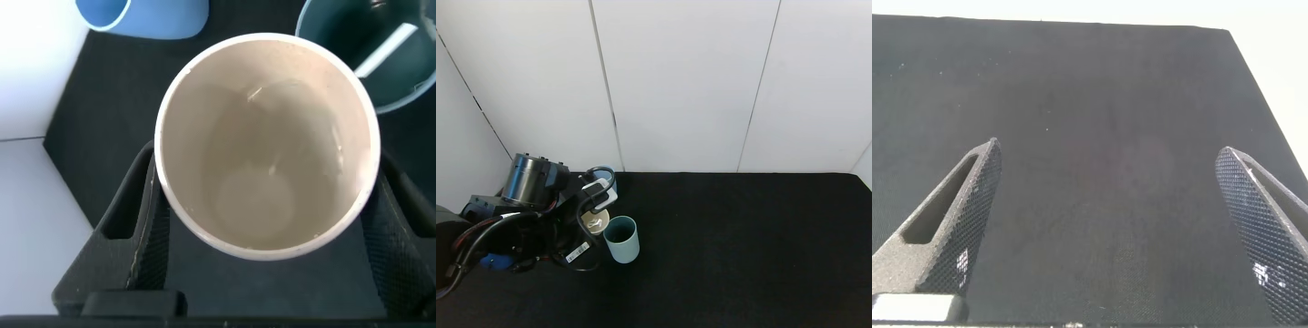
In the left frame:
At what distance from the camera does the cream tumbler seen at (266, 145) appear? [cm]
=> Close to 13.8 cm.
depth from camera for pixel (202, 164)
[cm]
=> Maybe 12.6 cm.
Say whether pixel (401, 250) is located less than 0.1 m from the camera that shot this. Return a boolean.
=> true
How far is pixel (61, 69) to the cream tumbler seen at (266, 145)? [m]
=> Best guess: 0.413 m.
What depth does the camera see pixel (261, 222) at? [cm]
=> Somewhere near 13.1 cm.
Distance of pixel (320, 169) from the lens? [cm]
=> I'd say 12.3 cm.
